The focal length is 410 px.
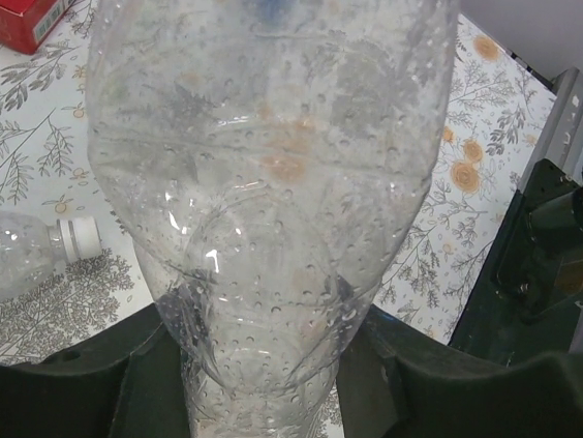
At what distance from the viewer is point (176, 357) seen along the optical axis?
0.319 feet

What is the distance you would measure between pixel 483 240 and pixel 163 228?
453 mm

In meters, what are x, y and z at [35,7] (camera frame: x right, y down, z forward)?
(-0.206, -0.170, 0.319)

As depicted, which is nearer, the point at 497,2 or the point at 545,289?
the point at 545,289

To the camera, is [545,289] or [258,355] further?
[545,289]

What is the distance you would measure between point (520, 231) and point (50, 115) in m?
0.491

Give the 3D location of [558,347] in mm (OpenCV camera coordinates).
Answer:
(285, 137, 437)

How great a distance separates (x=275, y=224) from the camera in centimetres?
6.1

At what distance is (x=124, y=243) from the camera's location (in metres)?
0.321

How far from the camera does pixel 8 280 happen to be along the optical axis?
24.9 cm

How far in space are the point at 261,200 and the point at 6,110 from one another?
0.360 meters

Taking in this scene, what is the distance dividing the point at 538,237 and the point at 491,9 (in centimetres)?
34.9

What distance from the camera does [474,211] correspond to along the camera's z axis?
1.513ft

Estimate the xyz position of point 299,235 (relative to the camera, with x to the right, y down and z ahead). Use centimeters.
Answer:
(0.1, 0.3, 6.1)

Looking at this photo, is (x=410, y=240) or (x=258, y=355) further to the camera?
(x=410, y=240)

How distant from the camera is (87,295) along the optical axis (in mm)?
299

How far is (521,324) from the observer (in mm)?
430

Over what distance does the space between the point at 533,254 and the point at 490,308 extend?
0.092 m

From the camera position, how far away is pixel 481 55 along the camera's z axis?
0.559 metres

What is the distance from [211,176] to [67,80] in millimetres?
362

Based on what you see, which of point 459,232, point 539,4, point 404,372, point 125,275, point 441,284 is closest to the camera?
point 404,372

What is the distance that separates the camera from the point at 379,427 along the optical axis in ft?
0.244

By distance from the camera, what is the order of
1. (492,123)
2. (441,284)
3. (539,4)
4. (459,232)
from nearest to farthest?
(441,284) → (459,232) → (492,123) → (539,4)
